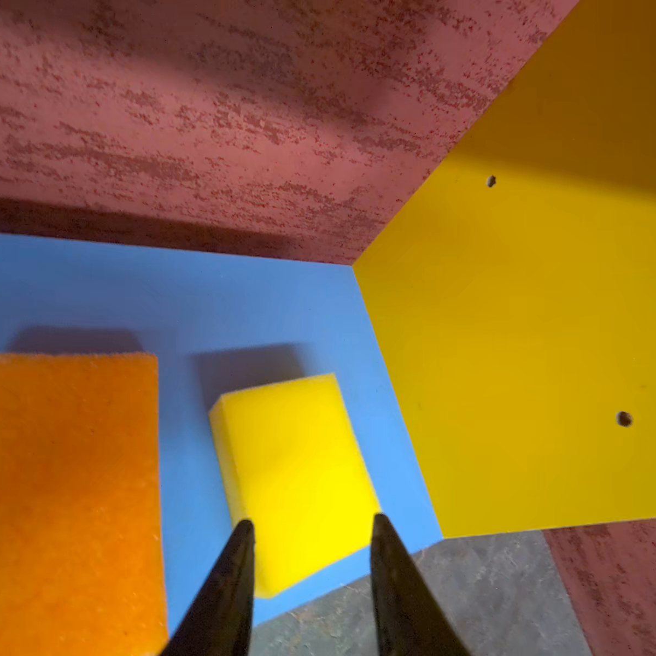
### Would moving the yellow sponge seen at (297, 481) rightward in the camera view bring it horizontally closer to the orange sponge seen at (52, 575)?
no

### If the picture were mirrored vertically, on which side of the orange sponge seen at (52, 575) would the yellow sponge seen at (297, 481) show up, left or right?
right

